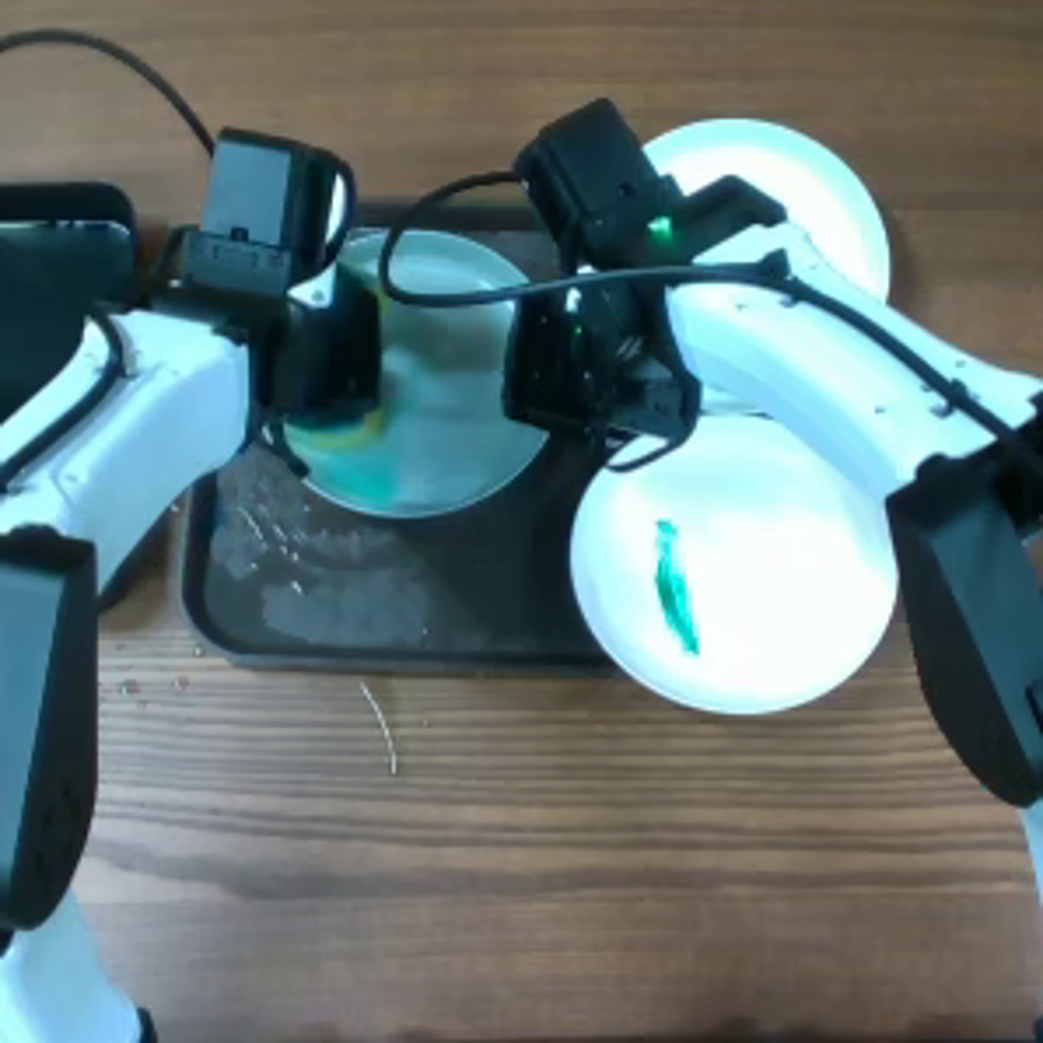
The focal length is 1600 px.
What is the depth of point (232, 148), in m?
0.71
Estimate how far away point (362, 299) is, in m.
0.84
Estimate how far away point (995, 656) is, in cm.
51.7
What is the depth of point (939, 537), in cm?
50.7
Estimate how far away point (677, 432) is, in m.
0.86
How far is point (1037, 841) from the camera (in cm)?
61.2
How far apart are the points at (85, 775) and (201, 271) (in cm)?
28.2
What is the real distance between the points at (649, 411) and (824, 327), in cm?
26.0
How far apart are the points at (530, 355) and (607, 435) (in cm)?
6.4
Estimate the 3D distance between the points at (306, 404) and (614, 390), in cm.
16.4
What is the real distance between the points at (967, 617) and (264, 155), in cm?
38.0
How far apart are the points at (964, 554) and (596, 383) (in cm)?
33.8
